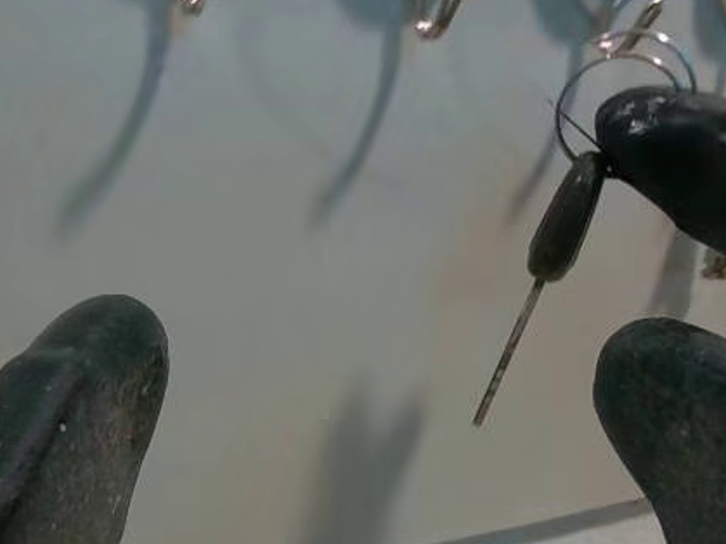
Question: I need the actual distance from the spot at 460,529 to the spot at 557,219, not the on-screen one. (Unit: m) Answer in JSON.
Answer: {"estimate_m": 0.124}

Question: From the camera, how far is the spot at 64,449 (m)? Answer in JSON.
Answer: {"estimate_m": 0.066}

Question: In terms of distance from the camera, by what margin does the spot at 338,291 exceed the spot at 557,219 (m)? Answer in JSON.
Answer: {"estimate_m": 0.027}

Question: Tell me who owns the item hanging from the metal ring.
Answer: I can't tell who owns it from the photo.

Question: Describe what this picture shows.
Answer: Dark gripper fingers are near a small item with a dark handle and a thin metal shaft hanging from a metal ring, in front of a pale surface with metal hooks and shadows.

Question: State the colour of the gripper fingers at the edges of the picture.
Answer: The gripper fingers are dark, close to black.

